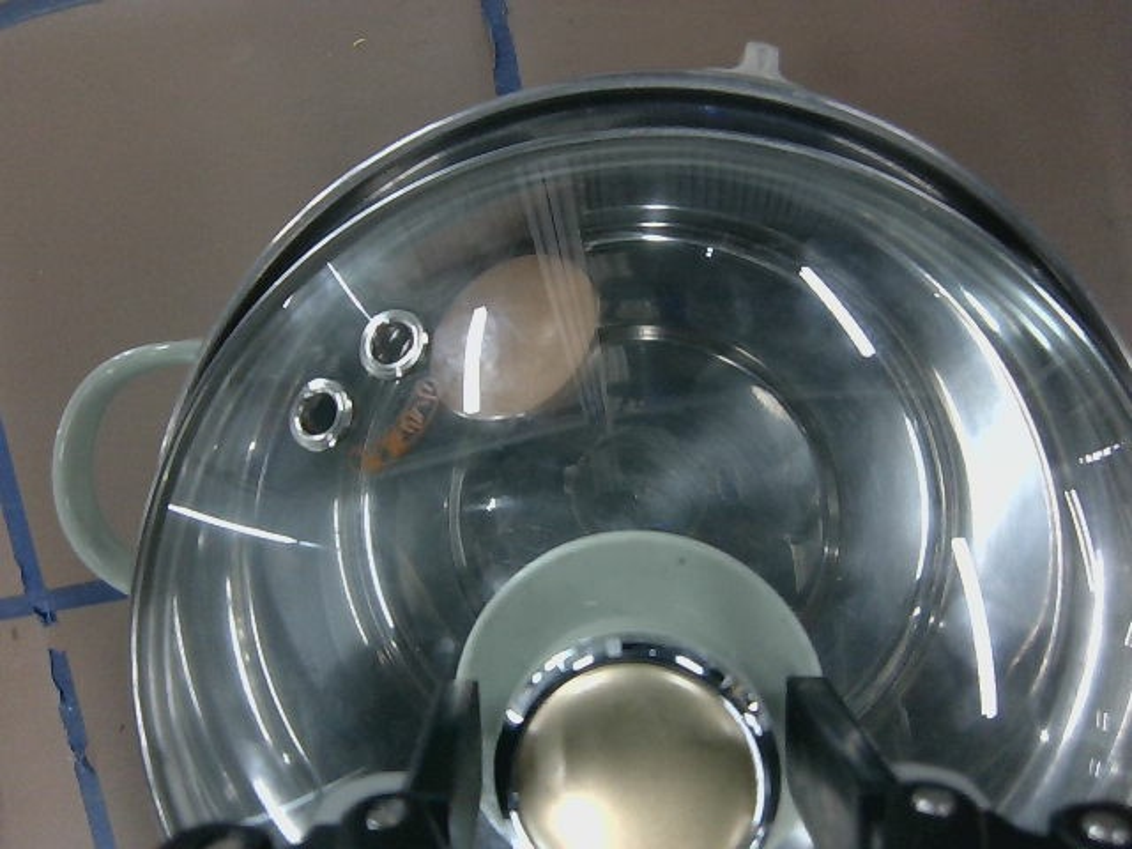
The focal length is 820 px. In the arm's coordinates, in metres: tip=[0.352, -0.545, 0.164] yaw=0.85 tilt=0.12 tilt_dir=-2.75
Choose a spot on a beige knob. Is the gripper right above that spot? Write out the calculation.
Beige knob: pixel (637, 750)
Going straight down, the gripper lands at: (632, 726)
Gap right in the image ≈ 0.003 m
Gap up in the image ≈ 0.006 m (measured parallel to the ground, though from here the point appears below the landing spot)
Image right, in the arm's axes = (cos(yaw), sin(yaw)) = (cos(0.85), sin(0.85)) = (0.660, 0.751)
Image up, in the arm's axes = (-sin(yaw), cos(yaw)) = (-0.751, 0.660)
Move = gap right · image right + gap up · image up = 0.003 · (0.660, 0.751) + 0.006 · (-0.751, 0.660) = (-0.003, 0.006) m
Target = tip + move = (0.352, -0.545) + (-0.003, 0.006) = (0.349, -0.539) m
Distance to move = √((-0.003)² + 0.006²) = 0.007 m
Lined up (within 0.02 m)? 0.007 < 0.02, so yes
